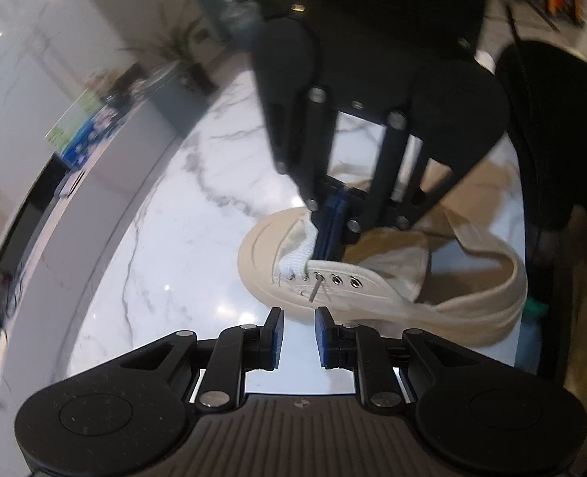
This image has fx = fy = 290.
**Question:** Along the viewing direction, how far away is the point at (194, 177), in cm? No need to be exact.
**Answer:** Its depth is about 45 cm.

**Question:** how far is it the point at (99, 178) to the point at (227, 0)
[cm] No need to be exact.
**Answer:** They're about 163 cm apart.

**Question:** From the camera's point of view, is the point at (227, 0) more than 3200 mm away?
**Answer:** no

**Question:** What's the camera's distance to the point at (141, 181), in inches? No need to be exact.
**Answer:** That's 55 in.

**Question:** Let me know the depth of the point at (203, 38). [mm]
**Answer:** The camera is 1772 mm from the point at (203, 38).

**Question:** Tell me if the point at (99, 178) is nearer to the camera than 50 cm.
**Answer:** no

